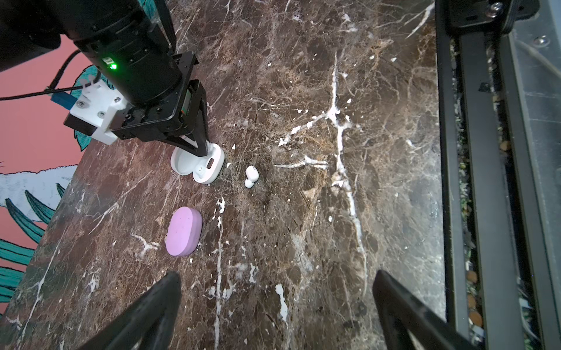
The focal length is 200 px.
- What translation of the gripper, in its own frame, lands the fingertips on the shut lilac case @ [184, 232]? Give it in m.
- Left by 0.115 meters, down by 0.097 meters, forward by 0.135 meters.
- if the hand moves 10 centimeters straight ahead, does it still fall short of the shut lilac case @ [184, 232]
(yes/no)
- Yes.
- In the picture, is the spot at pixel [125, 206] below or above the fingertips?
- Above.
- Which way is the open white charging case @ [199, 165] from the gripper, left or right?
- Left.
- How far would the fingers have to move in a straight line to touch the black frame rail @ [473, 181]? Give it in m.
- 0.205 meters.
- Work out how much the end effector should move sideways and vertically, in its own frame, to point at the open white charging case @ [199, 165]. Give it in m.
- Left by 0.110 meters, down by 0.040 meters.
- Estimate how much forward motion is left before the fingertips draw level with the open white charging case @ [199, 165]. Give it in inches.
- 8.1 inches.
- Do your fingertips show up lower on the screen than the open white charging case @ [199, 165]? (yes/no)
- Yes.
